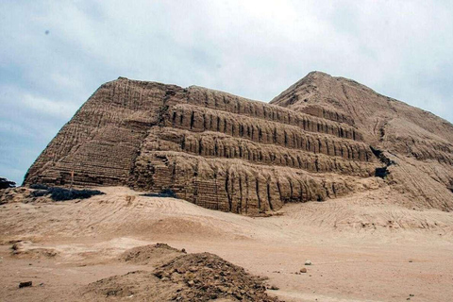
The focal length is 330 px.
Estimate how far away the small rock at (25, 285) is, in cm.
848.4
